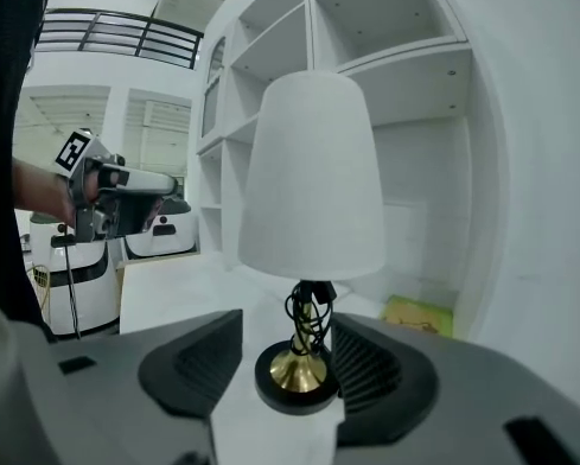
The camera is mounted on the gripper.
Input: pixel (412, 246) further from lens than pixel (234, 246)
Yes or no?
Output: No
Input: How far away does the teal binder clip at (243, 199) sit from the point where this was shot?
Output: I can't see the teal binder clip here.
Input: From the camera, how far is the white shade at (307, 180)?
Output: Approx. 122 mm
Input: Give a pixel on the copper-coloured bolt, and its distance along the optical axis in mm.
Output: No copper-coloured bolt in view, so I can't say.
